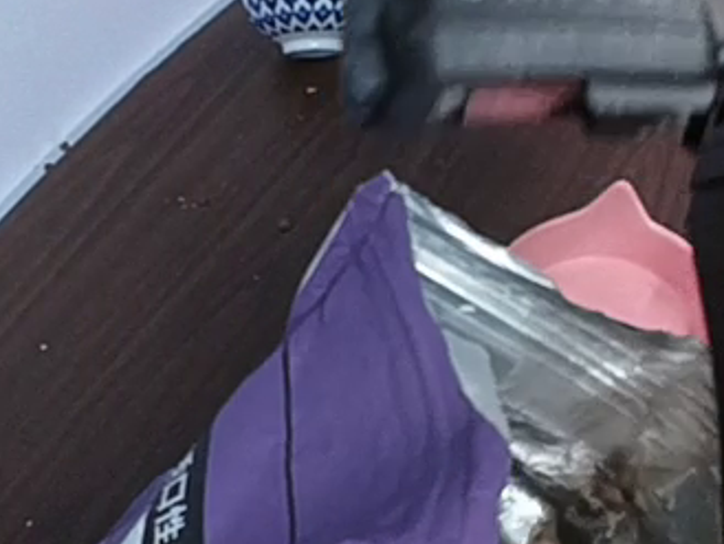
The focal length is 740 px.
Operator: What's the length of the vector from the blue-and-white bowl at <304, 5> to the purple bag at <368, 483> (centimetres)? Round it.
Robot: 47 centimetres
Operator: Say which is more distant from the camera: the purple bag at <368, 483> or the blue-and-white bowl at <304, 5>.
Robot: the blue-and-white bowl
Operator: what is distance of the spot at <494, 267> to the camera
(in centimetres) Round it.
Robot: 18 centimetres
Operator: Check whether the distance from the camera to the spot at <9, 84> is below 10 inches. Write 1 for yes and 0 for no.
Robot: 0
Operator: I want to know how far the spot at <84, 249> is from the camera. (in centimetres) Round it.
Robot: 52 centimetres
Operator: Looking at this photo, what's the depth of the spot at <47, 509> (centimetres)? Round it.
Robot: 40 centimetres
